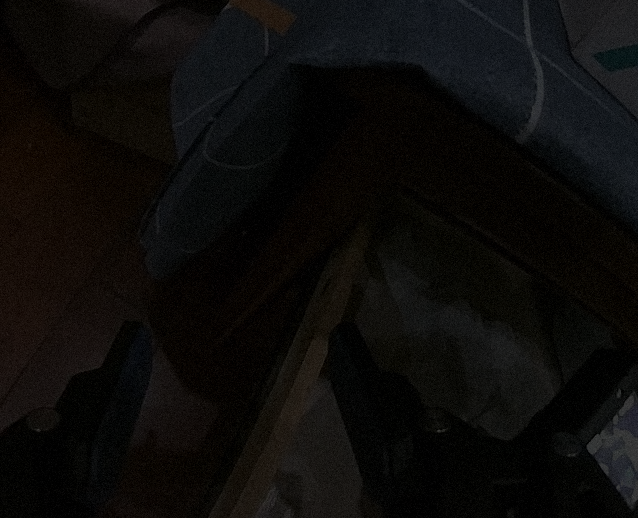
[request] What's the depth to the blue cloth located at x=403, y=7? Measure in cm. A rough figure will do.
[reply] 9 centimeters from the camera.
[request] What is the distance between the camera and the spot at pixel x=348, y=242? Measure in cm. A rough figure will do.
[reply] About 25 centimeters.
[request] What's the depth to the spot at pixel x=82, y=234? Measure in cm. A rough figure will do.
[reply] That's 50 centimeters.
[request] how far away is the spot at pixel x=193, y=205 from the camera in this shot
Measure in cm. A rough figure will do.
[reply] Roughly 20 centimeters.
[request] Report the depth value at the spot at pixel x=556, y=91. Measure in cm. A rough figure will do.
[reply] About 9 centimeters from the camera.
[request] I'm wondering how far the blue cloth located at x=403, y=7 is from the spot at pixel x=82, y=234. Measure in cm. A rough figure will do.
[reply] Estimated: 51 centimeters.
